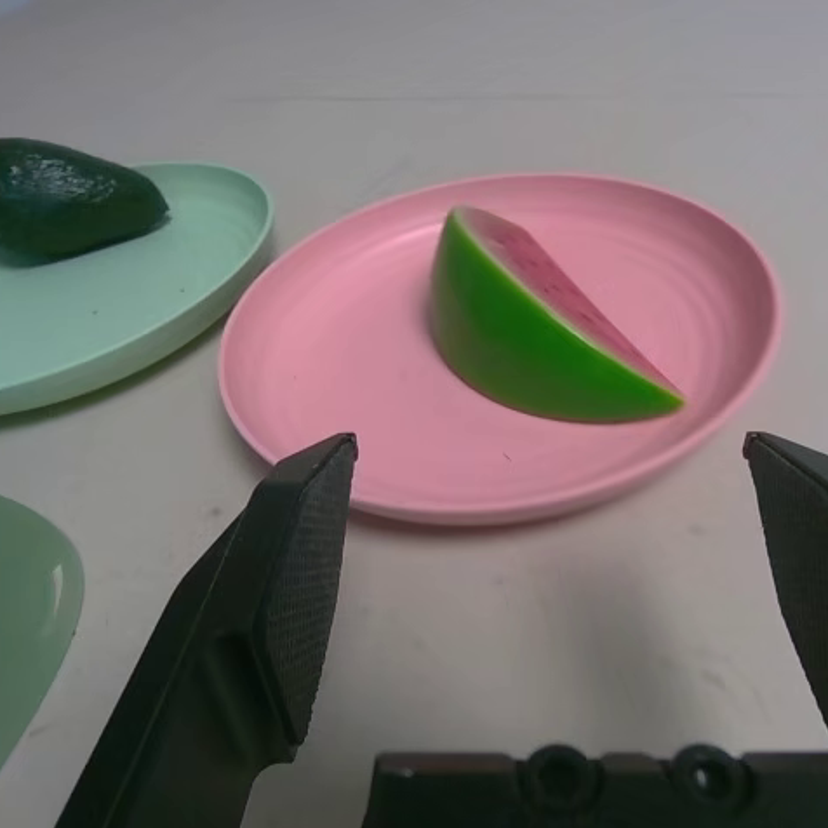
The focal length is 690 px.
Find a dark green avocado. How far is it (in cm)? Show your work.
Location: (47, 200)
Edge pixels: (38, 256), (69, 147)
Size in the image = sqrt((69 - 38)**2 + (256 - 147)**2) = 113 px
Real size ~ 5.6 cm
Distance from the camera = focal length * real size / size in the image = 690 * 5.6 / 113 = 34.2 cm
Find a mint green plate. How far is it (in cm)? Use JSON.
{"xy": [40, 334], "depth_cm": 28.1}
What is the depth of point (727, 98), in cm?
38.6
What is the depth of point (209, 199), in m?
0.345
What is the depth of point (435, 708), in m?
0.159
